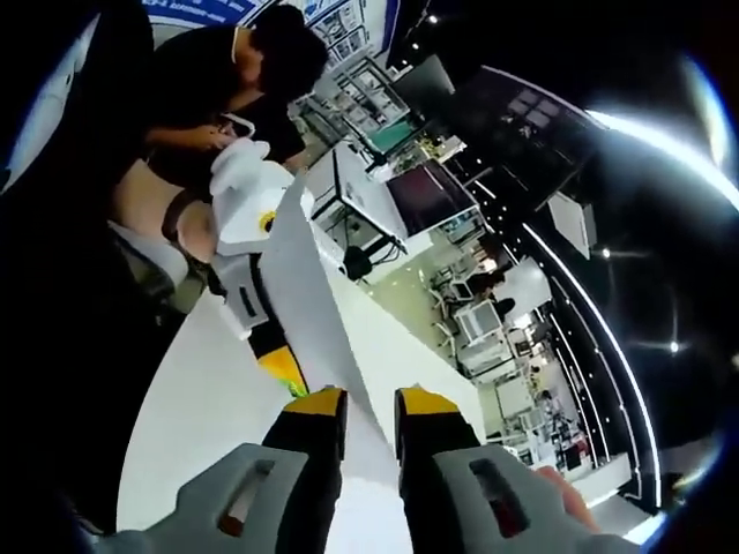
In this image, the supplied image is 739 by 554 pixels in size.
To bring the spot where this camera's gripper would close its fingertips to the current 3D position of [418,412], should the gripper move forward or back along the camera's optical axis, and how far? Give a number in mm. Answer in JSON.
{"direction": "back", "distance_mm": 45}

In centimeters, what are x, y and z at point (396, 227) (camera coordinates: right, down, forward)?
(7.9, -15.6, 70.9)

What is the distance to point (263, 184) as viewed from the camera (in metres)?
0.147

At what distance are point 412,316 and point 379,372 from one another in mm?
2560

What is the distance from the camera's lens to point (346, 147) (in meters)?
1.613

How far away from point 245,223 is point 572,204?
327.6 cm

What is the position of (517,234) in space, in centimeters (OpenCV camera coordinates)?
(334.8, -102.9, 471.0)

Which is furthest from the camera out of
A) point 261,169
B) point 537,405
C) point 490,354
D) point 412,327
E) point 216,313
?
point 537,405

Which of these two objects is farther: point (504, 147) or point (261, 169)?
point (504, 147)

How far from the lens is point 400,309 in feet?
9.284

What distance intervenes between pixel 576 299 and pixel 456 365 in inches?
128.99

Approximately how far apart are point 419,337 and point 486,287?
4.742ft

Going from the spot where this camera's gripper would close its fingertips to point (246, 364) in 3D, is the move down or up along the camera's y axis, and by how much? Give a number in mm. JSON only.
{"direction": "down", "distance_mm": 62}

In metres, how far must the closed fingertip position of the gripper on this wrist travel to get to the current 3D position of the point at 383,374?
0.447

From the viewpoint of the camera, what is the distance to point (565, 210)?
2.324 metres

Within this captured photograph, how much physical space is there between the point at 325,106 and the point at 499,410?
7130mm

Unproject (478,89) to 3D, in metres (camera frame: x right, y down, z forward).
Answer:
(0.404, -0.710, 0.625)

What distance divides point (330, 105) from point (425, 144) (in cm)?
212.7

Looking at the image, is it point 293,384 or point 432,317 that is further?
point 432,317

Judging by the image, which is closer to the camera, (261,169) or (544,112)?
(261,169)

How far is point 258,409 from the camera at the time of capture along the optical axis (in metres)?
0.269

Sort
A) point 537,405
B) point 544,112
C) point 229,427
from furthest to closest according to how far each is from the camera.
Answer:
point 537,405 → point 544,112 → point 229,427

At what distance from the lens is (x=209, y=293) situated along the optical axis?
11.79 inches

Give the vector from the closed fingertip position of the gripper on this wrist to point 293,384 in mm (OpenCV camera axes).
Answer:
(-71, 26, 43)

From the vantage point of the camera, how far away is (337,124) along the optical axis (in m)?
3.841

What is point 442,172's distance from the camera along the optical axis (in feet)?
2.484

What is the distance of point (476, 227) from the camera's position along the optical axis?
16.535 feet
